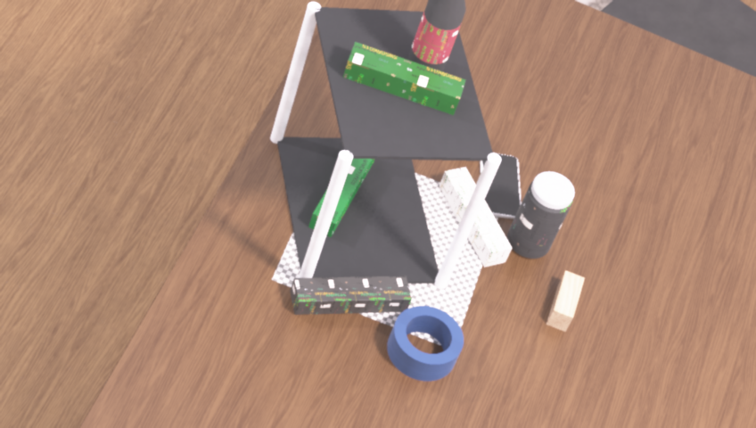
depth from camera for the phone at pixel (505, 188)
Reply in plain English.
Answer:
315 centimetres, roughly.
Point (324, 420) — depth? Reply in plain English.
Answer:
276 centimetres, roughly.
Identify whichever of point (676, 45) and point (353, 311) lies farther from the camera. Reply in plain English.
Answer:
The farther one is point (676, 45).
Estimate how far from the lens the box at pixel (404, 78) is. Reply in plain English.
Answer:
It's 275 centimetres away.
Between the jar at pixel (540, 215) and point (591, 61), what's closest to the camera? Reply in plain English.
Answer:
The nearer one is the jar at pixel (540, 215).
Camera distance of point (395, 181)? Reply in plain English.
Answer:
The camera is 310 centimetres from point (395, 181).
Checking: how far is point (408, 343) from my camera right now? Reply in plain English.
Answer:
Roughly 283 centimetres from the viewpoint.
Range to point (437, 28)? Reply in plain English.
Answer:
It's roughly 273 centimetres from the lens.
